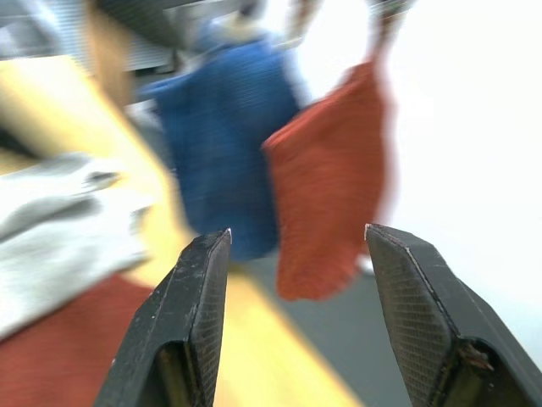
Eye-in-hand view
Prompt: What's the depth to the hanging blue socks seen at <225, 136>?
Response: Relative to the camera, the hanging blue socks seen at <225, 136> sits at a depth of 19.7 centimetres.

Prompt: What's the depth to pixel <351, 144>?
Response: Relative to the camera, pixel <351, 144> sits at a depth of 15.3 centimetres.

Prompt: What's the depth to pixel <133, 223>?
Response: Relative to the camera, pixel <133, 223> sits at a depth of 28.3 centimetres.

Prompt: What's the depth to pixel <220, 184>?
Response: Relative to the camera, pixel <220, 184> sits at a depth of 21.7 centimetres.

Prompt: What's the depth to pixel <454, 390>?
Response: Relative to the camera, pixel <454, 390> sits at a depth of 6.0 centimetres.

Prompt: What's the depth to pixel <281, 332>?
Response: Relative to the camera, pixel <281, 332> sits at a depth of 24.9 centimetres.

